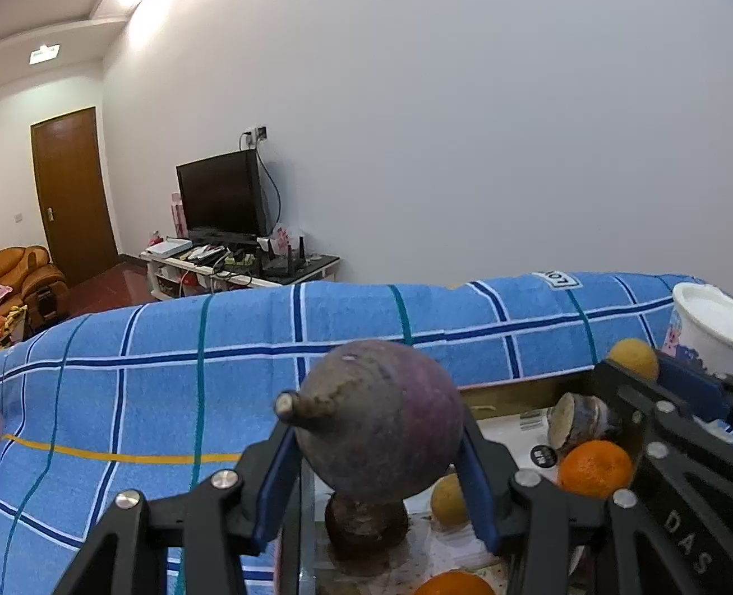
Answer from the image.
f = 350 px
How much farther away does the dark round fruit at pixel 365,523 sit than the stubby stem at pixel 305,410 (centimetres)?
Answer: 5.8 cm.
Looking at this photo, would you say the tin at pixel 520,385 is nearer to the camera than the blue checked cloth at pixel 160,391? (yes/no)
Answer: Yes.
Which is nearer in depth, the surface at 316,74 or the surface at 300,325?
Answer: The surface at 300,325.
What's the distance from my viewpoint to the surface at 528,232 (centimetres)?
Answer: 106.5 cm.
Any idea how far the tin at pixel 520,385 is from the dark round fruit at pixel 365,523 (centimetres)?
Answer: 12.0 cm.
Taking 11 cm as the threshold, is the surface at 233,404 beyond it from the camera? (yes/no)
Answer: Yes.
